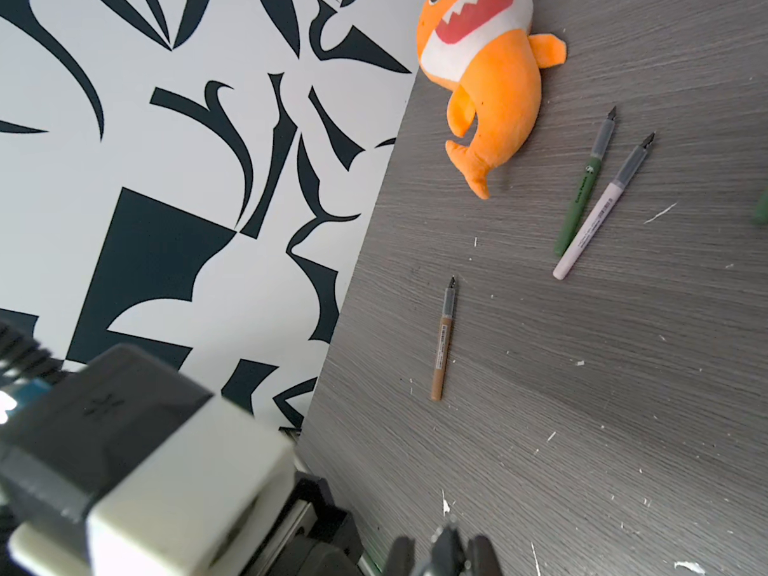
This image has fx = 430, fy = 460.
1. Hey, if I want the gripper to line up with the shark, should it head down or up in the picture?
up
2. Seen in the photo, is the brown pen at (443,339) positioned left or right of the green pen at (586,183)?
left
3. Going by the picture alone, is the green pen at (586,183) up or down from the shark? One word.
down
